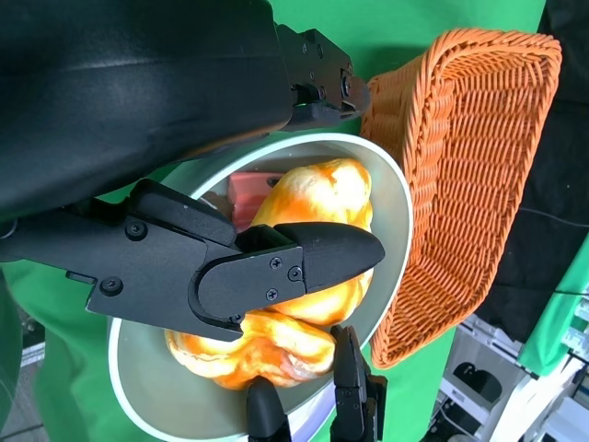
I'd like the distance from the camera to the point at (278,66).
Answer:
3.2 inches
Between the point at (226,83) and the point at (227,110), how far is it?
Answer:
0.2 inches
Range to the point at (226,83)?
Answer:
2.8 inches
Depth reading at the point at (254,267)?
Answer:
3.7 inches
What depth does the camera see the point at (469,114) at?
Answer:
14.4 inches
quick q: the point at (269,273) farther from cam than the point at (227,110)?
Answer:
yes
Distance of the point at (482,383) from the lens?
Answer:
70.1 inches
